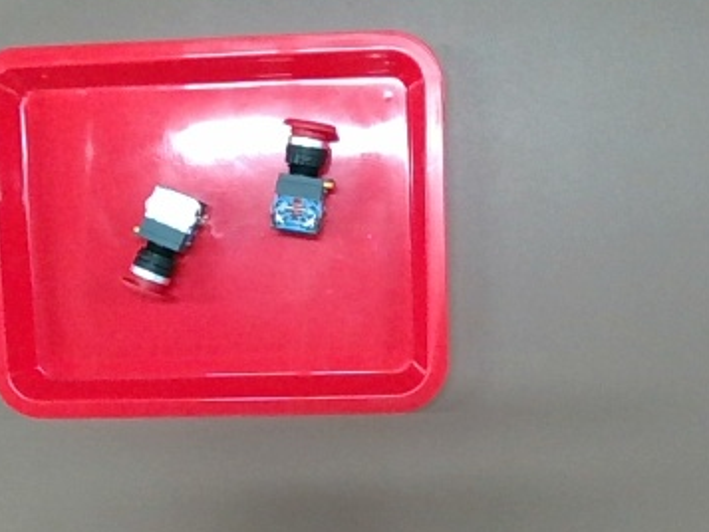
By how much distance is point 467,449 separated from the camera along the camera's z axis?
572mm

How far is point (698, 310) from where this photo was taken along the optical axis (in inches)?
22.18

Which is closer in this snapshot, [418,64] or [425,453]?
[418,64]

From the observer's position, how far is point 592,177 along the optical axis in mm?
563

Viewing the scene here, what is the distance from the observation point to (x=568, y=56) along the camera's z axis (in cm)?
56.2

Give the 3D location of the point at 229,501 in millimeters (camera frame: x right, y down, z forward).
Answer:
(-96, 181, 578)

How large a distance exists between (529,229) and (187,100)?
0.266 m

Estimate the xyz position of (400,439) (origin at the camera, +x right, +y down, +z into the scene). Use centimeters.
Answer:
(3.4, 13.1, 57.3)

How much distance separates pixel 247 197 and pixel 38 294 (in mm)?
175

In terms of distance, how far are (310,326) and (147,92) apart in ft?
0.684

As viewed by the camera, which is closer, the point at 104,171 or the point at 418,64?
the point at 418,64

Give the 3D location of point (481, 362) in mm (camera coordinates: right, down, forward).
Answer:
(94, 72, 570)

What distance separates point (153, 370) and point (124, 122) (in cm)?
18.5

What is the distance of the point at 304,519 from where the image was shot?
22.70 inches

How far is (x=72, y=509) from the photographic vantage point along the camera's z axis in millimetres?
582

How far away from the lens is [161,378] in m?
0.578

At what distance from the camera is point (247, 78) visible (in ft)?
1.855

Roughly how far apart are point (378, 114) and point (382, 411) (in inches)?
8.47

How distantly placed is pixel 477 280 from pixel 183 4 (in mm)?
292

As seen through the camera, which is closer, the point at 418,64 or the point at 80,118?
the point at 418,64

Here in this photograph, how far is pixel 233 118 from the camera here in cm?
57.0
